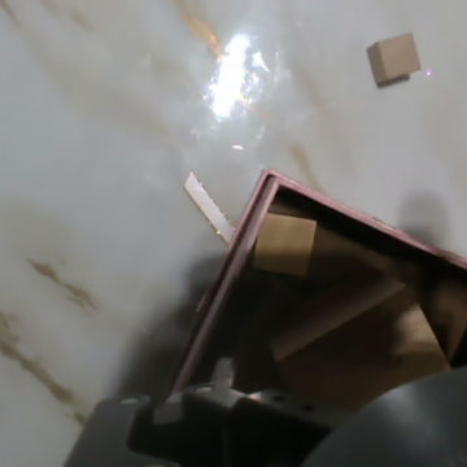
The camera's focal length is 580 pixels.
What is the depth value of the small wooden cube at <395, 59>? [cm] roughly 30.7 centimetres
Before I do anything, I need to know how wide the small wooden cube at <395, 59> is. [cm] roughly 2.5 centimetres
